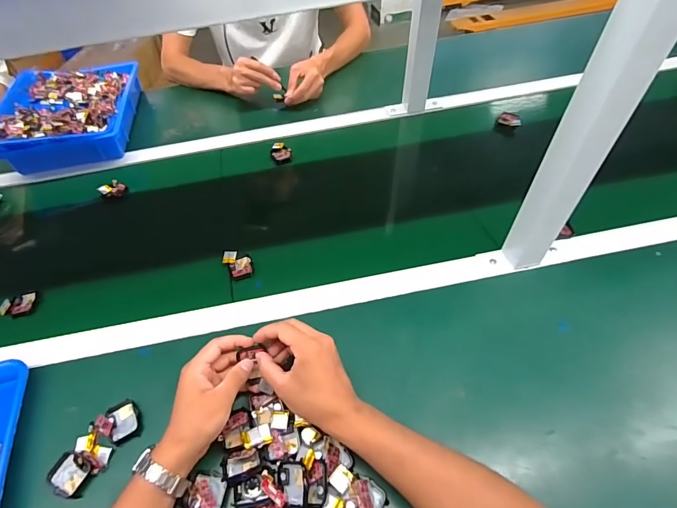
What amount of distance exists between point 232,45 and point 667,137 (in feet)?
4.09

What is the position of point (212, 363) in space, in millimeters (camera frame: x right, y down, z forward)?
(-144, 124, 431)

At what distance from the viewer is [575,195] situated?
1.584ft

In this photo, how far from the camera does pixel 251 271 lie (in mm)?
582

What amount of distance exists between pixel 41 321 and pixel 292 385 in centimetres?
42.9

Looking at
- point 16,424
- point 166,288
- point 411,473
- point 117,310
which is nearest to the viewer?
point 411,473

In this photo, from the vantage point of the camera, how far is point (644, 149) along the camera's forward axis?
48.75 inches

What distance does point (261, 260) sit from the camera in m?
0.59

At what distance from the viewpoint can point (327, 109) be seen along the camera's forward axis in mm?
948

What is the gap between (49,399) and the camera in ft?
1.47

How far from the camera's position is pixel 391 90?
0.98 meters

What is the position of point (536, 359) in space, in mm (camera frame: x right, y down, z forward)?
(235, 126, 492)

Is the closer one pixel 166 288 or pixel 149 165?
pixel 166 288

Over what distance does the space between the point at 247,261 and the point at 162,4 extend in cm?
37.8

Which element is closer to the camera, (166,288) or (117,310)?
(117,310)

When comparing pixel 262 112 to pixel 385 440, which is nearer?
pixel 385 440

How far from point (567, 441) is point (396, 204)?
0.70m

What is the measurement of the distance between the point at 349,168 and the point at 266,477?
807 mm

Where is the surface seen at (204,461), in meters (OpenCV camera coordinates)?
(-0.148, 0.227, 0.414)

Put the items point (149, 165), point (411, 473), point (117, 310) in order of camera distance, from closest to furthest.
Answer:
point (411, 473)
point (117, 310)
point (149, 165)

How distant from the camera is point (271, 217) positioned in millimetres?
1216

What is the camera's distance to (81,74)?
86.3 cm

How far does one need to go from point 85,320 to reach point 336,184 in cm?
71.5
